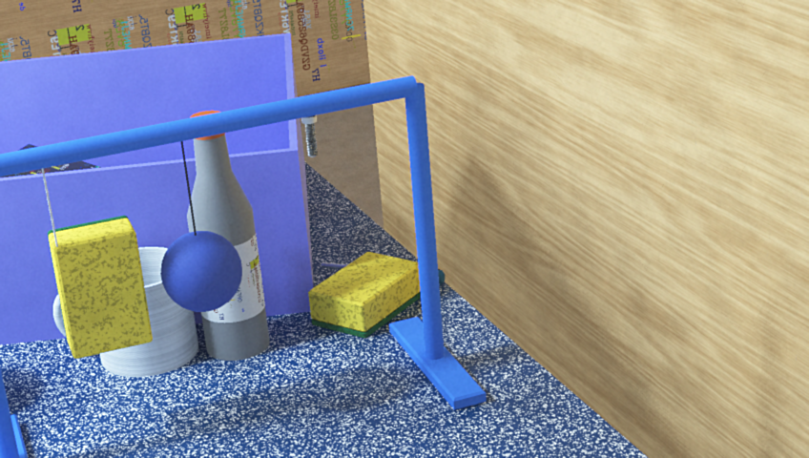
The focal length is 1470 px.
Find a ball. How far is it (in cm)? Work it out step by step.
Position in the image: (201, 271)
Edge pixels: (160, 271), (241, 271)
Span in the image = 241 − 160 = 81 px
True span ≈ 6.6 cm
Depth = focal length × true span ÷ span in the image = 1470 × 6.6 ÷ 81 = 119.8 cm
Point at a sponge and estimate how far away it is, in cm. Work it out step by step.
Position in the image: (100, 286)
Edge pixels: (89, 222), (113, 350)
Span in the image = √((113 − 89)² + (350 − 222)²) = 130 px
True span ≈ 10.7 cm
Depth = focal length × true span ÷ span in the image = 1470 × 10.7 ÷ 130 = 121.0 cm
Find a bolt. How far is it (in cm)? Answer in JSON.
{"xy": [310, 135], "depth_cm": 120.7}
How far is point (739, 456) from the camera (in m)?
1.549
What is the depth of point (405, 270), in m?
1.435
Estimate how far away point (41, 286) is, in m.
1.416
